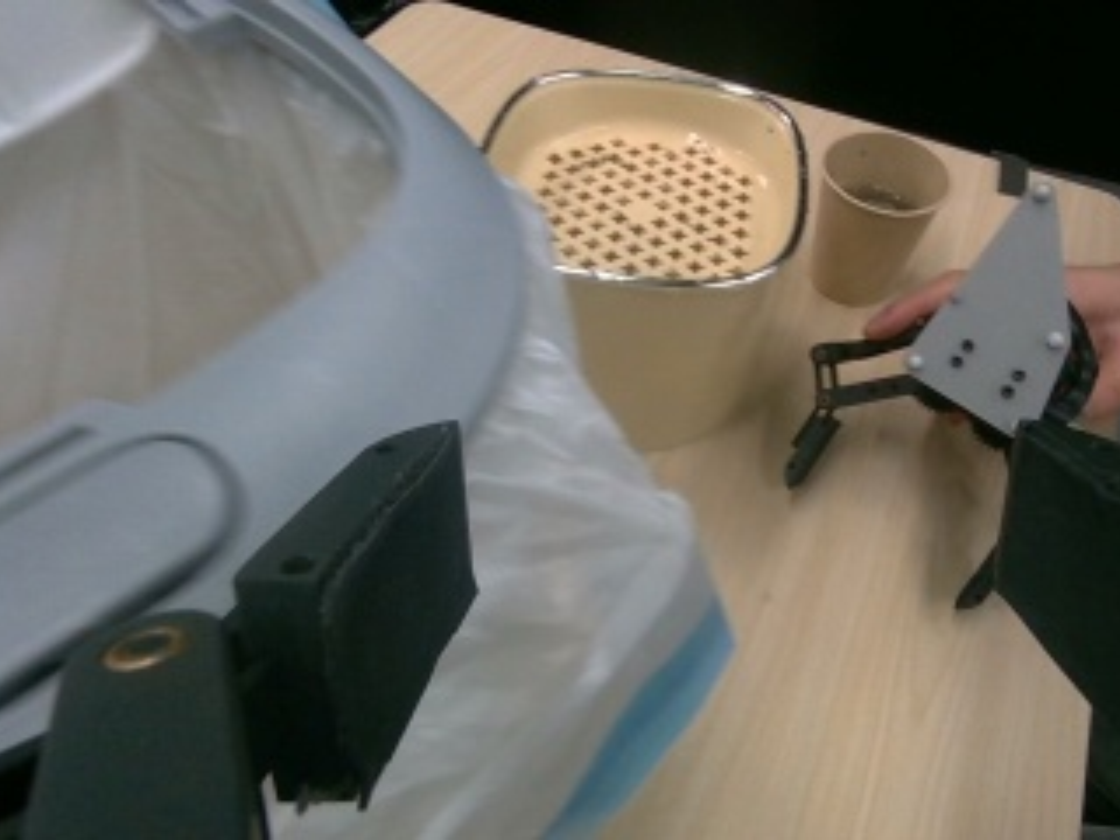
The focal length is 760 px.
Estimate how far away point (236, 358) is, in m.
0.110
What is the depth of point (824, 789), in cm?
31.1
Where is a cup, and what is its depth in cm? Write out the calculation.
Location: (887, 180)
Opposite edges: (869, 301), (891, 134)
Size in the image = sqrt((891 - 869)^2 + (301 - 134)^2) = 168 px
Real size ≈ 9.7 cm
Depth = focal length * real size / size in the image = 760 * 9.7 / 168 = 43.9 cm
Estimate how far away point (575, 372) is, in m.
0.134
